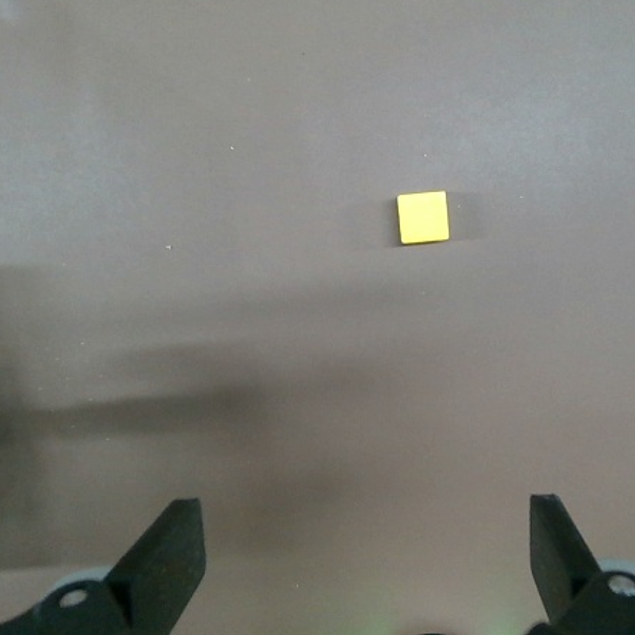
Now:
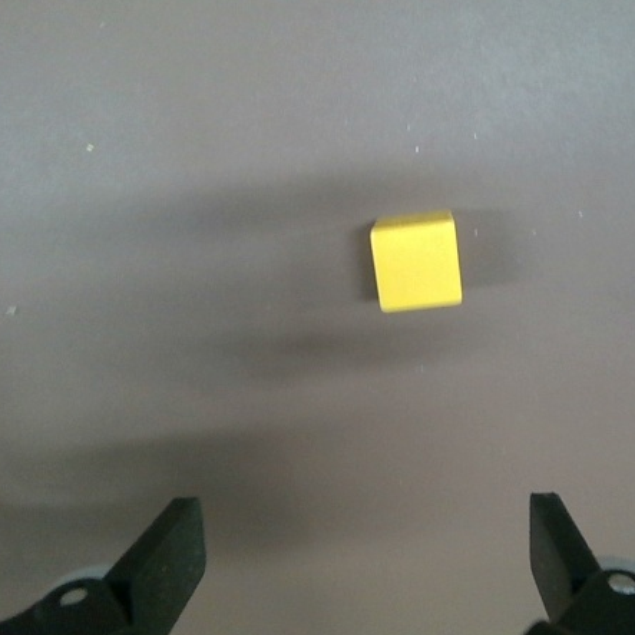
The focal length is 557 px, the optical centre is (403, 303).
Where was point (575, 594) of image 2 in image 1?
on the gripper
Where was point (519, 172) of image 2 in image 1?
[485, 171]
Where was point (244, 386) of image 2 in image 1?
[309, 302]
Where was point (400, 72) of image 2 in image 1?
[417, 111]
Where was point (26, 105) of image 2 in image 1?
[195, 121]
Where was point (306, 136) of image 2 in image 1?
[360, 145]
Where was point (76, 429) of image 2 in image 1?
[194, 330]
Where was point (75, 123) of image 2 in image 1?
[223, 133]
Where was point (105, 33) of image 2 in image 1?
[248, 83]
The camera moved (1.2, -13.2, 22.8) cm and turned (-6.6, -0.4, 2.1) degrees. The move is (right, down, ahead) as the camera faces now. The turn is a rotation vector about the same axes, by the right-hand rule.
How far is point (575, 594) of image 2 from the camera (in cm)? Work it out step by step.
In image 1: it moves with the camera, so can't triangulate
Depth by eye ~ 11.2 cm
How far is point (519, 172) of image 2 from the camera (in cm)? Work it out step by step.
In image 1: (485, 171)
Lens distortion: small
With the camera's turn undone = (485, 171) rotated by (6.6, 0.4, -2.1) degrees = (486, 98)
Parallax in y = 98 - 172 = -74 px
Pixels from centre = 98 - 303 = -205 px
Depth = (focal length * move down - pixels from centre * move ahead) / parallax = (557 * (-13.2) - (-205) * 22.8) / (-74) = (-7352.4 - (-4674)) / (-74) = -2678.4 / (-74) = 36.2 cm
